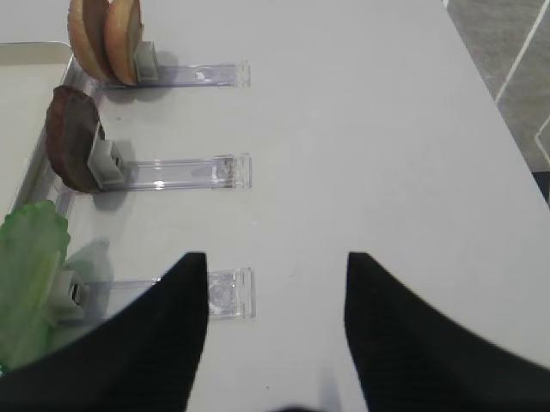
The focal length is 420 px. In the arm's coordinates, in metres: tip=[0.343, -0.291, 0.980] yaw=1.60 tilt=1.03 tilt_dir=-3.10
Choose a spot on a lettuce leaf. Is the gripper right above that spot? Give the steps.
Lettuce leaf: pixel (30, 274)
Where the gripper would land: below the picture
Gap right in the picture ~ -0.161 m
Gap up in the picture ~ 0.070 m
Picture right, in the arm's axes = (cos(yaw), sin(yaw)) = (cos(1.60), sin(1.60)) = (-0.029, 1.000)
Picture up, in the arm's axes = (-sin(yaw), cos(yaw)) = (-1.000, -0.029)
Move = gap right * picture right + gap up * picture up = -0.161 * (-0.029, 1.000) + 0.070 * (-1.000, -0.029) = (-0.065, -0.163) m
Target = tip + move = (0.343, -0.291) + (-0.065, -0.163) = (0.278, -0.454) m
Distance to move = sqrt((-0.065)**2 + (-0.163)**2) = 0.175 m
Lined up (within 0.02 m)? 0.175 >= 0.02, so no
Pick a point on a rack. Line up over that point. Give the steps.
Rack: pixel (225, 294)
Where the gripper would land: below the picture
Gap right in the picture ~ -0.044 m
Gap up in the picture ~ 0.083 m
Picture right, in the arm's axes = (cos(yaw), sin(yaw)) = (cos(1.60), sin(1.60)) = (-0.029, 1.000)
Picture up, in the arm's axes = (-sin(yaw), cos(yaw)) = (-1.000, -0.029)
Move = gap right * picture right + gap up * picture up = -0.044 * (-0.029, 1.000) + 0.083 * (-1.000, -0.029) = (-0.082, -0.046) m
Target = tip + move = (0.343, -0.291) + (-0.082, -0.046) = (0.261, -0.337) m
Distance to move = sqrt((-0.082)**2 + (-0.046)**2) = 0.094 m
Lined up before moving (within 0.02 m)? 0.094 >= 0.02, so no
